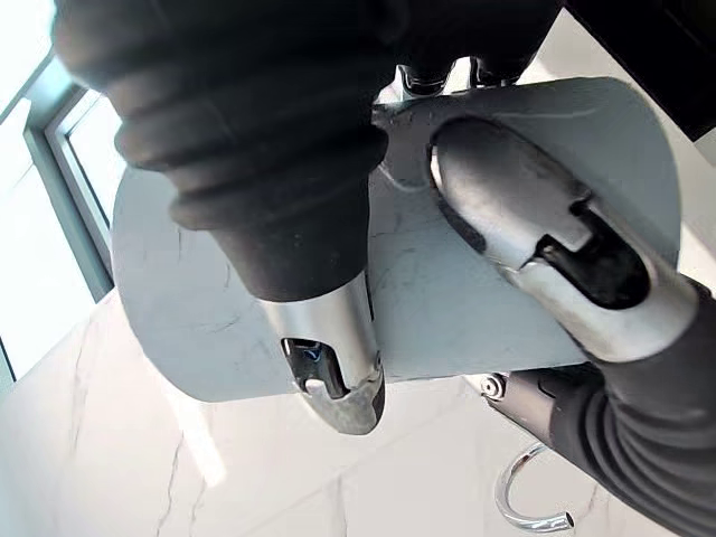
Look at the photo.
How far off is point [276, 321] from whoever took this picture, in inches? Answer in JSON.
Answer: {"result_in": 3}
How far is point [396, 284] from me, looking through this camera, in inches? Answer in JSON.
Answer: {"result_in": 3}
Distance of point [469, 234] relative to point [141, 236], in inches? Answer in JSON.
Answer: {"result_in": 3}
Check whether the distance from the camera to point [356, 377] is below 6 inches. Answer in JSON.
Answer: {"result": true}
